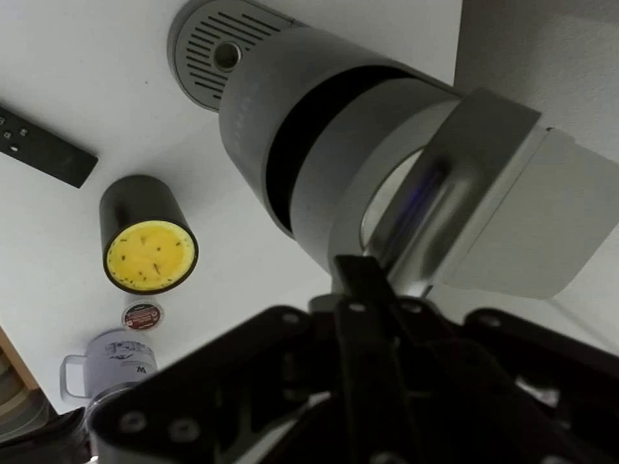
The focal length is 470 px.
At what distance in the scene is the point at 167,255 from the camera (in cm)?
46.0

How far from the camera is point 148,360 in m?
0.573

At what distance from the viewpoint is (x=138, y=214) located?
0.438m

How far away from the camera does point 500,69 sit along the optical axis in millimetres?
820

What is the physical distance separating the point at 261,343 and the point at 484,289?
26.5 centimetres

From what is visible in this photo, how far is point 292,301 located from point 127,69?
0.396 meters

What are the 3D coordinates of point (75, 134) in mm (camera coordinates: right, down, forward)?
(-232, -97, 455)

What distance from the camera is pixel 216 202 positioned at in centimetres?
56.4

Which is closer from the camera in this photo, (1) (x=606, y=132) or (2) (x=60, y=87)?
(2) (x=60, y=87)

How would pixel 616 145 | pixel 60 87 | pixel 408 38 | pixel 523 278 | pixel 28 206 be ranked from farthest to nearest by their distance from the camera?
pixel 616 145 > pixel 408 38 > pixel 28 206 > pixel 60 87 > pixel 523 278

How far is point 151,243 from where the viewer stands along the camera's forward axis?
44.6 cm

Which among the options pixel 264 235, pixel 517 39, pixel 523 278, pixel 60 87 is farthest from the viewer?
pixel 517 39

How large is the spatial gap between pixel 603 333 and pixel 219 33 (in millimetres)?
727

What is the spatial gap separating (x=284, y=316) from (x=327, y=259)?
0.371 feet

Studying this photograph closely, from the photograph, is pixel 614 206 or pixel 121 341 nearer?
pixel 614 206

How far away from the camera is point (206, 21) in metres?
0.440

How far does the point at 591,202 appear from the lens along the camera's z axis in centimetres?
33.8

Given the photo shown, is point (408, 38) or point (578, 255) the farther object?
point (408, 38)

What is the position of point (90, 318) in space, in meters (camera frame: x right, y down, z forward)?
(-0.274, 0.108, 0.574)

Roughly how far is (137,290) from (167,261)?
0.142 feet

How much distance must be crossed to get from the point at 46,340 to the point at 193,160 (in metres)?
0.294

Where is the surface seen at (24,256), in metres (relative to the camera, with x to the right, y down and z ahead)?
(-0.312, 0.027, 0.498)

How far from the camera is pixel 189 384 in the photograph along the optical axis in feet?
0.307
